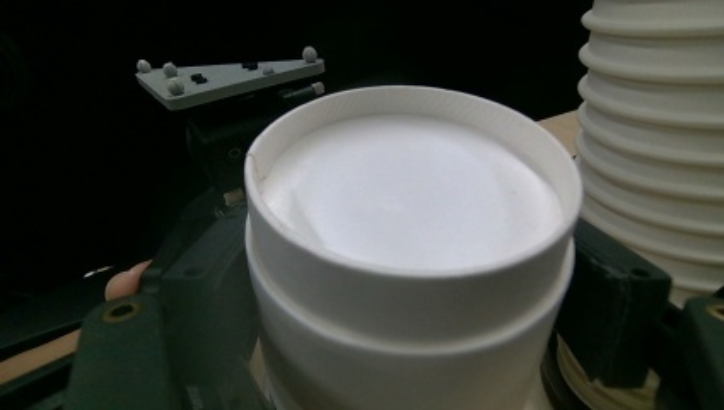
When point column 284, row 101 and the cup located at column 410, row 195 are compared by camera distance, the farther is point column 284, row 101.
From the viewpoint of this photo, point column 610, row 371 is 74 mm away.
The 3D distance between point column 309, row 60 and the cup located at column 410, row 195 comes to 102 mm.
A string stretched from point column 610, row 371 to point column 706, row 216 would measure 84 mm.
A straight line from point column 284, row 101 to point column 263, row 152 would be 90 mm long.
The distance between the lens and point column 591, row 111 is 146 mm.
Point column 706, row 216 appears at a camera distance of 121 mm.
